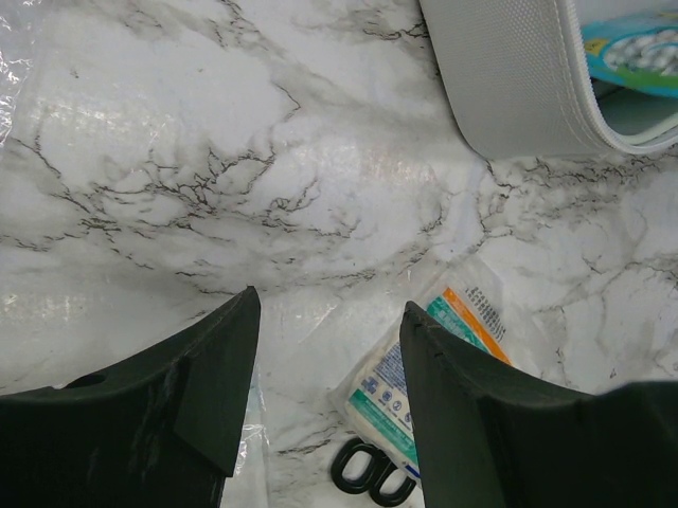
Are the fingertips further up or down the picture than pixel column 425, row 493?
Up
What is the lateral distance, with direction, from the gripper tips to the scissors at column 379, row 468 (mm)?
Right: 30 millimetres
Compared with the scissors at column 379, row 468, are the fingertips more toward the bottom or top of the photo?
Top
